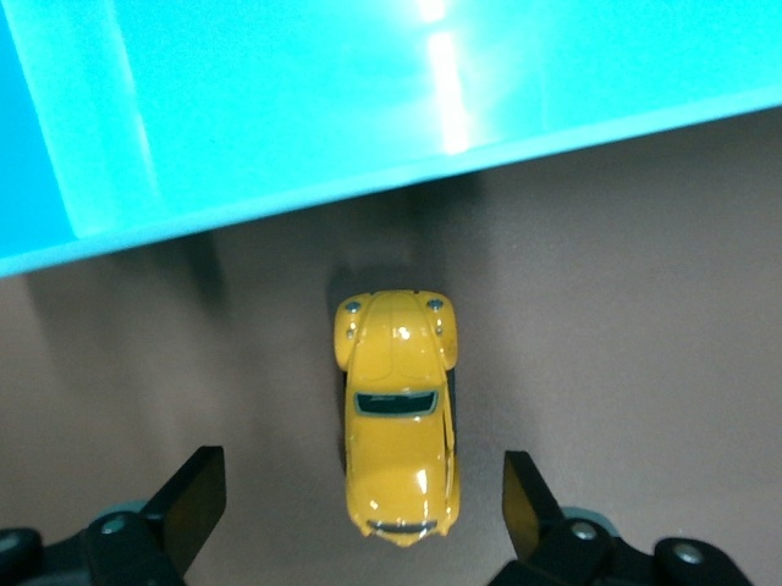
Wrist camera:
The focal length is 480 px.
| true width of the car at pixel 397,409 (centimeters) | 4 |
